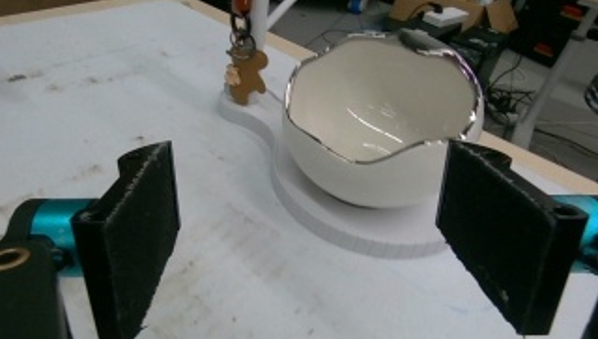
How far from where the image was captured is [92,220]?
6.8cm

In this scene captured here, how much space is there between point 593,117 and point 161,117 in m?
2.273

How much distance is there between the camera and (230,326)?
0.224 meters

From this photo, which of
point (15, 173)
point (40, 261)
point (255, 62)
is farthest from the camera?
point (255, 62)

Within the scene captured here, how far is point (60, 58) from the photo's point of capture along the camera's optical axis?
0.441 m

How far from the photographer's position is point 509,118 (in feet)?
6.193

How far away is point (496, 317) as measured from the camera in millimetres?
257

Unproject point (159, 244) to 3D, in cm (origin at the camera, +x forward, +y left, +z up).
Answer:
(9.3, 3.3, -1.8)

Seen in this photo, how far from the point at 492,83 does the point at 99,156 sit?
7.294ft

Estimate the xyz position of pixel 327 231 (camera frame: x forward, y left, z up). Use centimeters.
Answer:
(28.3, -2.0, -4.3)

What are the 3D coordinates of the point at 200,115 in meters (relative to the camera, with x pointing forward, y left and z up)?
(0.391, 0.095, 0.052)

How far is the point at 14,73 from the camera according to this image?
1.326 ft

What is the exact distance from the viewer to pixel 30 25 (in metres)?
0.499

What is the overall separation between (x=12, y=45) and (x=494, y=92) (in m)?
1.985

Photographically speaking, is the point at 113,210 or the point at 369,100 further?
the point at 369,100

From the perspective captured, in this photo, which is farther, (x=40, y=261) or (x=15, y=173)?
(x=15, y=173)

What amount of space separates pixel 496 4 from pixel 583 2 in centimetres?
138.8

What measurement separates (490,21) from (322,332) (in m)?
2.546

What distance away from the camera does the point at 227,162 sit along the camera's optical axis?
339 millimetres

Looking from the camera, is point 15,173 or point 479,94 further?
point 15,173

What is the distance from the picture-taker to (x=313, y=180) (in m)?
0.315

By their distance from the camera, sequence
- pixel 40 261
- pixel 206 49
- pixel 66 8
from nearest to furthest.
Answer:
1. pixel 40 261
2. pixel 206 49
3. pixel 66 8

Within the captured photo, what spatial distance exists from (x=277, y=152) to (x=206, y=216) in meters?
0.084
